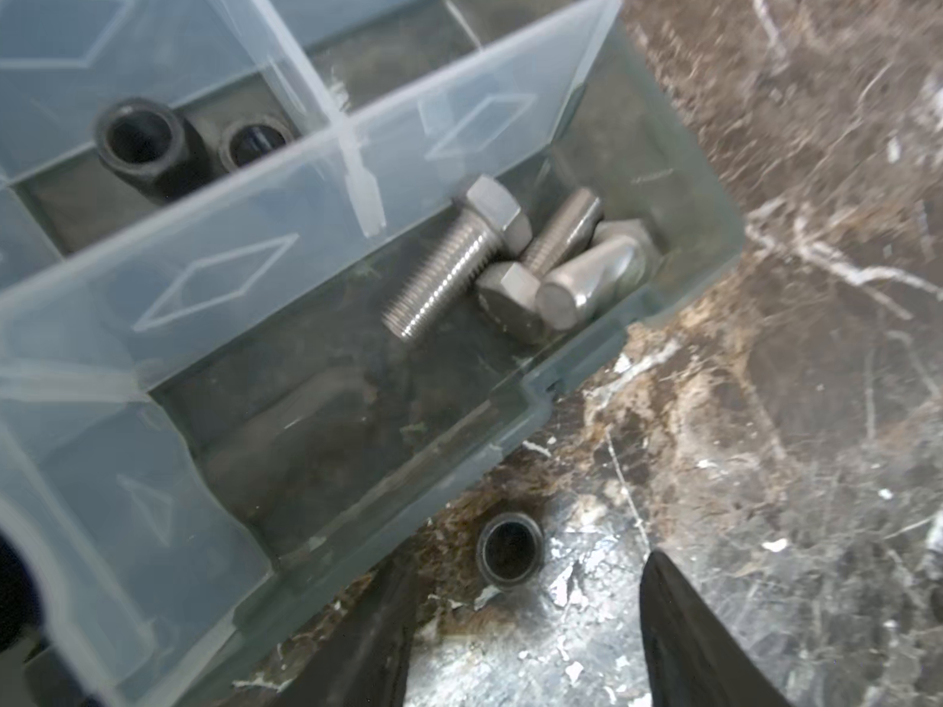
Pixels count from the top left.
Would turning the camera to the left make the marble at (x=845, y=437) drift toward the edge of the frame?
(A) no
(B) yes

(B)

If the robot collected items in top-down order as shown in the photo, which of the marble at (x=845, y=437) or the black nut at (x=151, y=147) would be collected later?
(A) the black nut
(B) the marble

(B)

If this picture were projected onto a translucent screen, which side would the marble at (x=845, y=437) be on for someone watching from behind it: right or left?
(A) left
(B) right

(A)

